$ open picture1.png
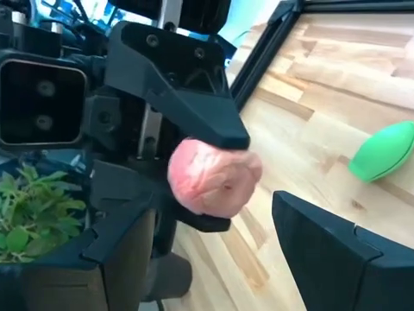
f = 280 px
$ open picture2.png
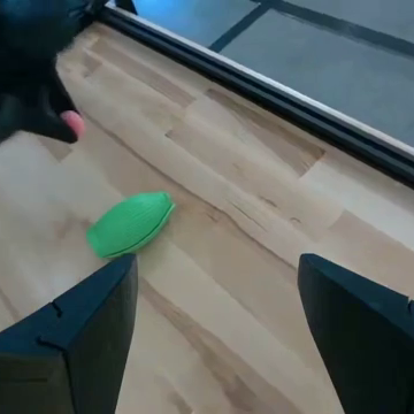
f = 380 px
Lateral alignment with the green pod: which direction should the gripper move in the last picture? left
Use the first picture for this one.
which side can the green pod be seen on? right
